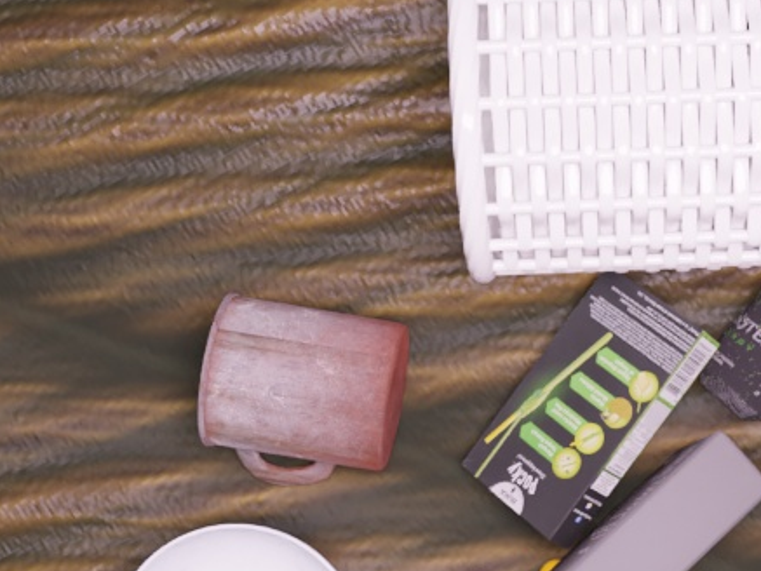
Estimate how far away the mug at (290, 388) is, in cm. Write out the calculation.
Edge pixels: (197, 388), (404, 388)
Real span: about 12.1 cm
Span in pixels = 404 - 197 = 207 px
Focal length: about 1600 px
Depth = focal length * real span / span in pixels = 1600 * 12.1 / 207 = 93.5 cm
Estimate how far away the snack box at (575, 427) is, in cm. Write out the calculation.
Edge pixels: (666, 304), (513, 514)
Real span: about 15.2 cm
Span in pixels = sqrt((666 - 513)^2 + (514 - 304)^2) = 260 px
Depth = focal length * real span / span in pixels = 1600 * 15.2 / 260 = 93.5 cm
